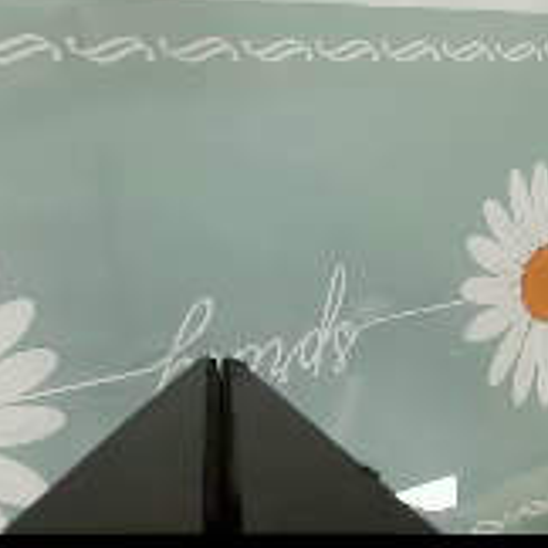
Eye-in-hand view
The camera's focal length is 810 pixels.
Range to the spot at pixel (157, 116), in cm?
28.7 cm
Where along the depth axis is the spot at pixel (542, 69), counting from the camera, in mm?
398 mm
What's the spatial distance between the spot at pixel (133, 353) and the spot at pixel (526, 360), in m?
0.209 m
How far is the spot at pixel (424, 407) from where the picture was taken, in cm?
36.8 cm
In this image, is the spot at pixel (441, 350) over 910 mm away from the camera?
Nope
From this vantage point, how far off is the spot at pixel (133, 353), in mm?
288 mm
